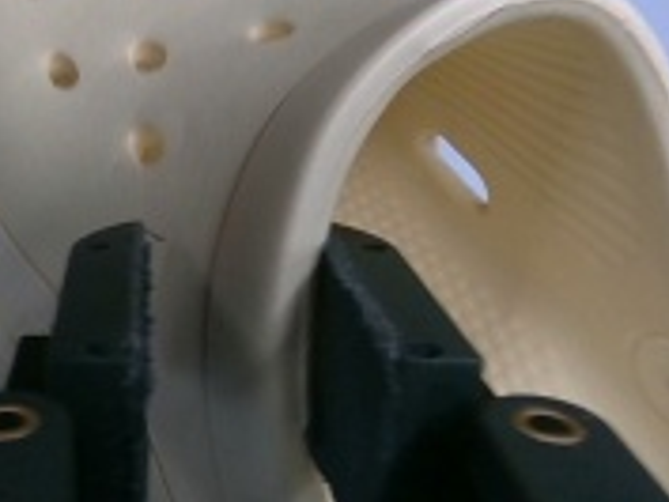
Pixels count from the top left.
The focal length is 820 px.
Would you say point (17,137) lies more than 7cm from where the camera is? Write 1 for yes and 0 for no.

1

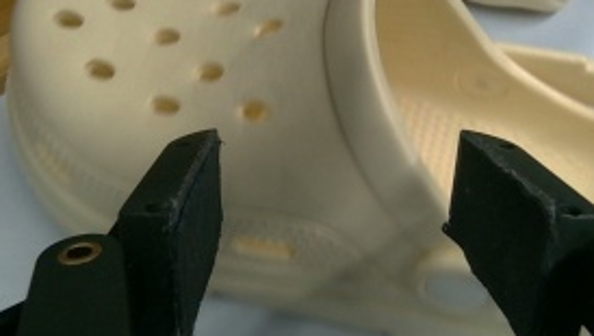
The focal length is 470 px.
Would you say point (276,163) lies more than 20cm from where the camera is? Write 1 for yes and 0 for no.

0

